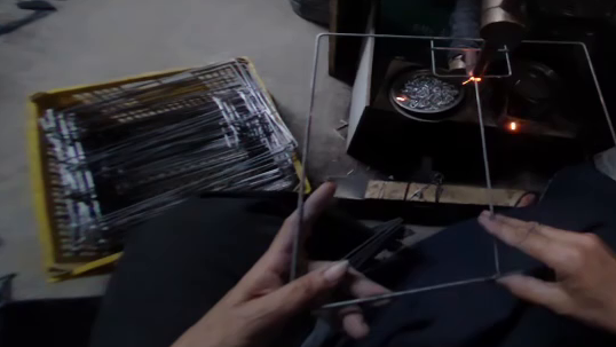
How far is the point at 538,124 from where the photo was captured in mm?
765

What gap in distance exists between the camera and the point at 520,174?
100.3 centimetres

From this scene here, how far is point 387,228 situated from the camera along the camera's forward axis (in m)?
0.615

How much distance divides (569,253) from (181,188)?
2.397 feet

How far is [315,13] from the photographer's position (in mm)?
1159

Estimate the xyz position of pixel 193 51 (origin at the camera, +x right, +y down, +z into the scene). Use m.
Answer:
(-0.364, -0.512, 1.365)

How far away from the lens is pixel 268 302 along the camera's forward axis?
34.5cm

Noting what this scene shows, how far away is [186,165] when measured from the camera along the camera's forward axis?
1.181 meters

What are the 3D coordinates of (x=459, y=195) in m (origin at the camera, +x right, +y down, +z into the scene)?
(0.335, 0.097, 0.902)

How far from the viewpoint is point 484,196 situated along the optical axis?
88.3 centimetres

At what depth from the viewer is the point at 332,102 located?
3.756ft

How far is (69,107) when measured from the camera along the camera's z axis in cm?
104.1

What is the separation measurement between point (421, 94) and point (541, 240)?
62.2cm

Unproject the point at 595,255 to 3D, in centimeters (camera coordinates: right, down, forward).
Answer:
(21.0, 9.9, 26.2)
